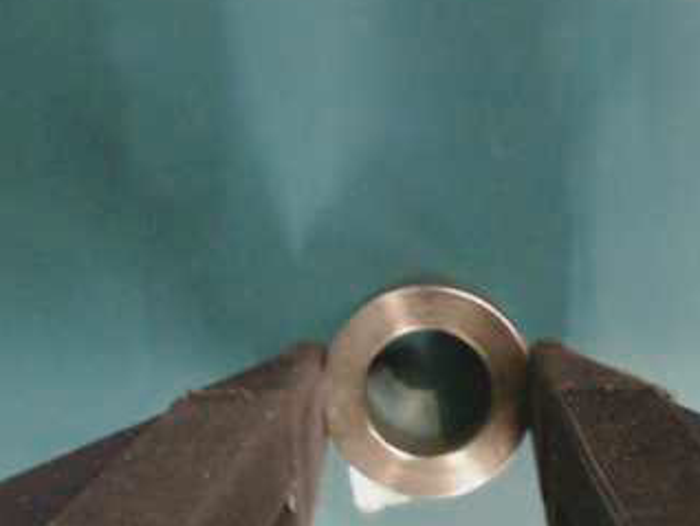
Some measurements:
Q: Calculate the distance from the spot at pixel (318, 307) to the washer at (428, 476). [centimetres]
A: 2.4 centimeters
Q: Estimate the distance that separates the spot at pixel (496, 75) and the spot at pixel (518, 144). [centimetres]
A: 0.8 centimeters
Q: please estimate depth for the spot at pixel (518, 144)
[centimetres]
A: 15.4 centimeters
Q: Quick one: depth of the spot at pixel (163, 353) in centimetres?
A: 15.9 centimeters
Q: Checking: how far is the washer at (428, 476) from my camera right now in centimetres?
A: 16.3 centimeters
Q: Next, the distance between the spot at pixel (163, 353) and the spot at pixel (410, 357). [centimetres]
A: 3.0 centimeters
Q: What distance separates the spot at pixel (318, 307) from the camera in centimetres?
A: 15.7 centimeters
